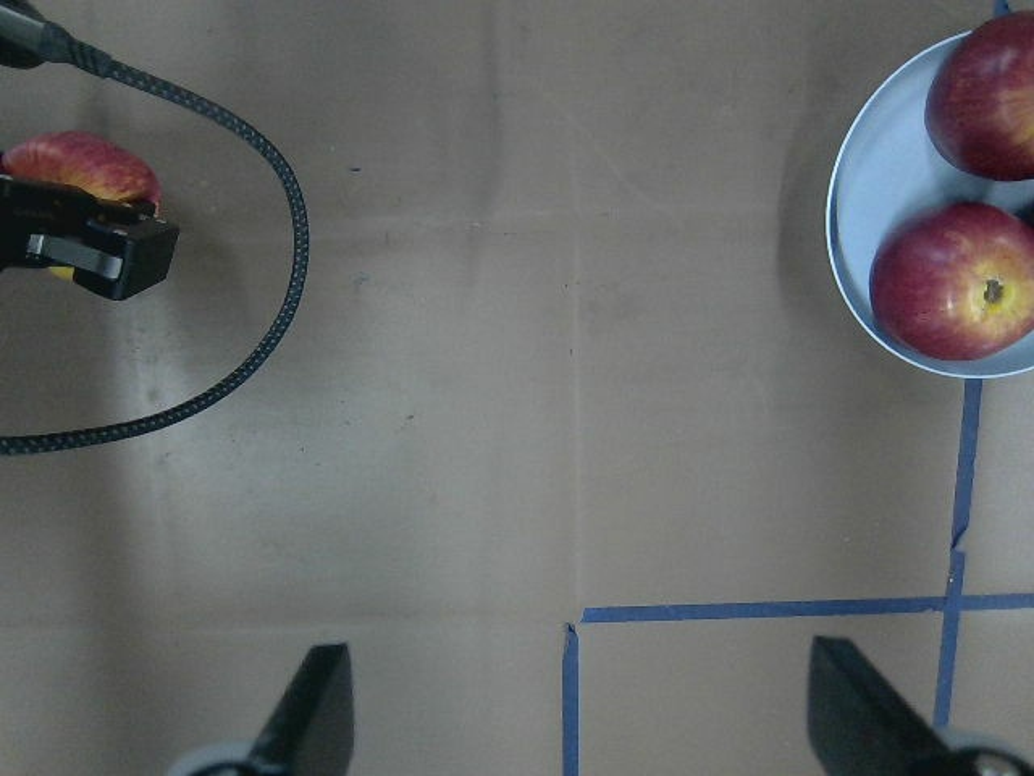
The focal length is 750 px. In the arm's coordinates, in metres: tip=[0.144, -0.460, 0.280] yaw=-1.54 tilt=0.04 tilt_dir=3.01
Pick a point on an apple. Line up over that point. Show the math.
Apple: at (954, 274)
Spot straight below the gripper: (545, 424)
Offset right in the image ≈ 0.194 m
Offset up in the image ≈ 0.084 m
Image right, in the arm's axes = (cos(yaw), sin(yaw)) = (cos(-1.54), sin(-1.54)) = (0.031, -1.000)
Image up, in the arm's axes = (-sin(yaw), cos(yaw)) = (1.000, 0.031)
Move = offset right · image right + offset up · image up = 0.194 · (0.031, -1.000) + 0.084 · (1.000, 0.031) = (0.090, -0.191) m
Target = tip + move = (0.144, -0.460) + (0.090, -0.191) = (0.234, -0.651) m
Distance to move = √(0.090² + (-0.191)²) = 0.211 m
Lined up already (within 0.02 m)? 0.211 ≥ 0.02, so no
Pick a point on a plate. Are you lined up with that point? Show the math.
Plate: at (892, 177)
Spot straight below the gripper: (545, 424)
Offset right in the image ≈ 0.189 m
Offset up in the image ≈ 0.137 m
Image right, in the arm's axes = (cos(yaw), sin(yaw)) = (cos(-1.54), sin(-1.54)) = (0.031, -1.000)
Image up, in the arm's axes = (-sin(yaw), cos(yaw)) = (1.000, 0.031)
Move = offset right · image right + offset up · image up = 0.189 · (0.031, -1.000) + 0.137 · (1.000, 0.031) = (0.143, -0.185) m
Target = tip + move = (0.144, -0.460) + (0.143, -0.185) = (0.287, -0.645) m
Distance to move = √(0.143² + (-0.185)²) = 0.234 m
Lined up (within 0.02 m)? 0.234 ≥ 0.02, so no
